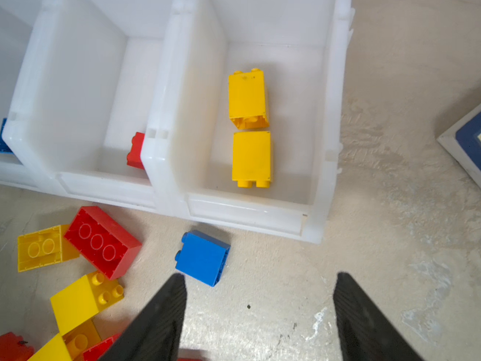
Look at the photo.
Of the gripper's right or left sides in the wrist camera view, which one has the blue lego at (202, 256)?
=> left
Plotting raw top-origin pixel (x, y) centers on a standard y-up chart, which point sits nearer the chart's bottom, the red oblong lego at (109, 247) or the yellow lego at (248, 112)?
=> the yellow lego
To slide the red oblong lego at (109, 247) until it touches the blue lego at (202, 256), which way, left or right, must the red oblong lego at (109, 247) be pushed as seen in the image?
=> right
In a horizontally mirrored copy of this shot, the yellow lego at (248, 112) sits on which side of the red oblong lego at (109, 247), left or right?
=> left
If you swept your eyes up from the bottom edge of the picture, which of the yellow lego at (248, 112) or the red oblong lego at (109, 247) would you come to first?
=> the red oblong lego
